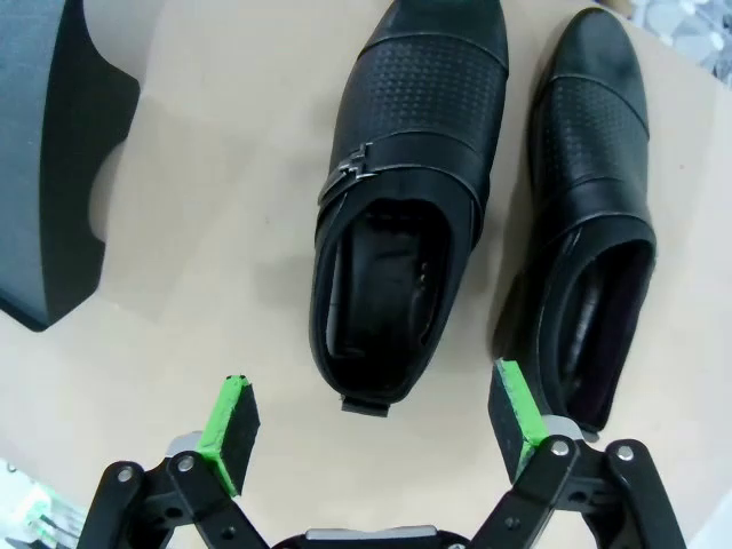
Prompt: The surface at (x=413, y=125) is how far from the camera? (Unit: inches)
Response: Estimated at 7.2 inches.

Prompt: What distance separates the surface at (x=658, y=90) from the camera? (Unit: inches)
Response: I'd say 9.2 inches.

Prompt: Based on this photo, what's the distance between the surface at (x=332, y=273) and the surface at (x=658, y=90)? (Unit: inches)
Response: Straight line: 11.0 inches.

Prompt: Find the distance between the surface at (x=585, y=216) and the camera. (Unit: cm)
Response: That's 18.1 centimeters.

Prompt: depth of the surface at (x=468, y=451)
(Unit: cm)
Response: It's about 31.0 centimeters away.

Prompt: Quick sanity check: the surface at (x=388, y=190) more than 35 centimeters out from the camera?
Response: no

